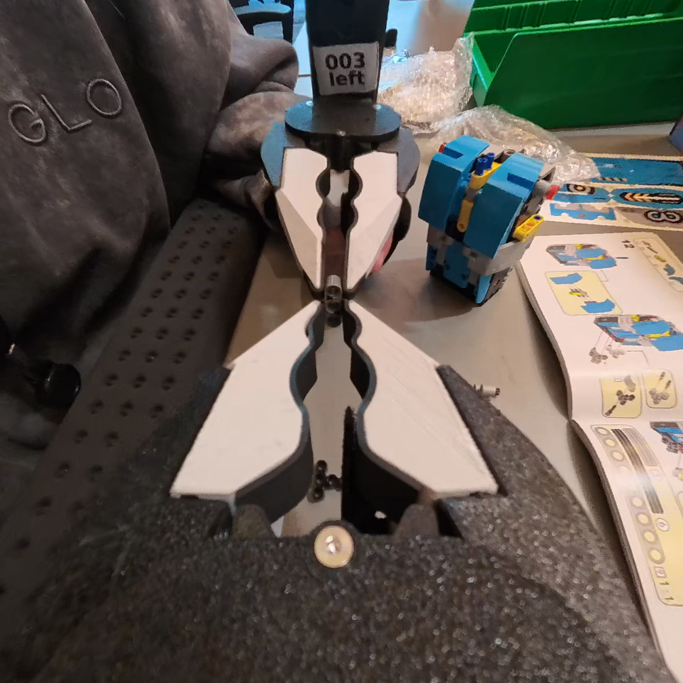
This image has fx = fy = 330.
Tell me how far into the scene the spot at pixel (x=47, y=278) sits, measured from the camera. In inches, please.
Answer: 9
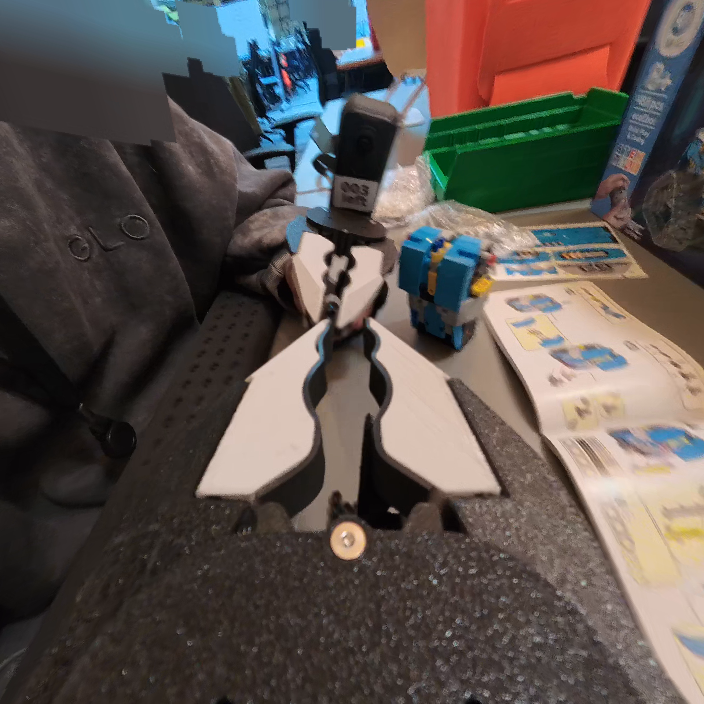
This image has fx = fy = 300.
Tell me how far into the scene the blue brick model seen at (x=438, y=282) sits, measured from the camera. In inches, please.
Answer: 9
